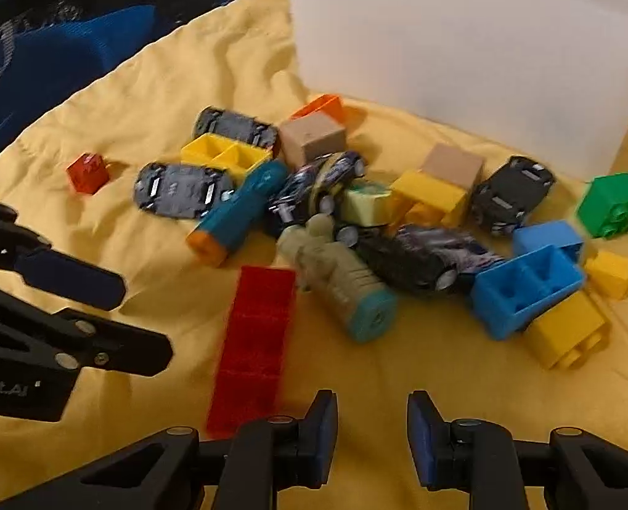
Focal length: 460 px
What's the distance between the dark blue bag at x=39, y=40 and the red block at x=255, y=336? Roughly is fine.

71 cm.

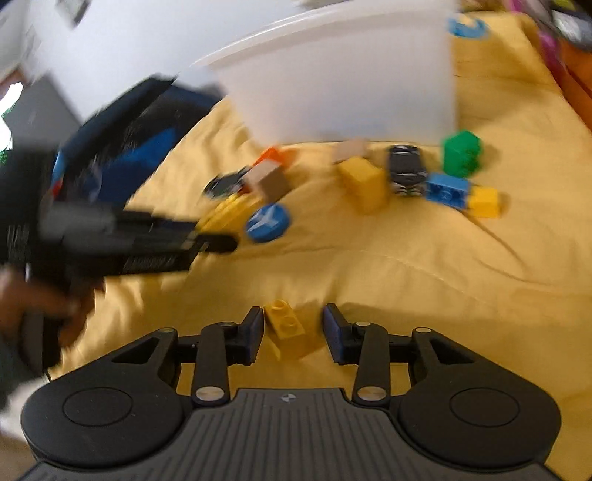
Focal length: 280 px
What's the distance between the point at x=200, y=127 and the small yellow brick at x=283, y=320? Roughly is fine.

42 cm.

